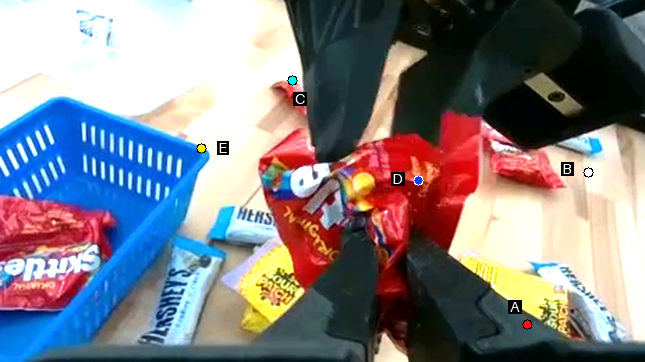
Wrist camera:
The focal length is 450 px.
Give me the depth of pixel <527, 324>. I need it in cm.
Approximately 6.2 cm.
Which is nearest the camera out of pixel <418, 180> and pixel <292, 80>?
Pixel <418, 180>.
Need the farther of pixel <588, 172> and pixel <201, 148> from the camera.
Pixel <588, 172>.
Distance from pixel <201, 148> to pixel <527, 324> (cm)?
Approximately 24.9 cm.
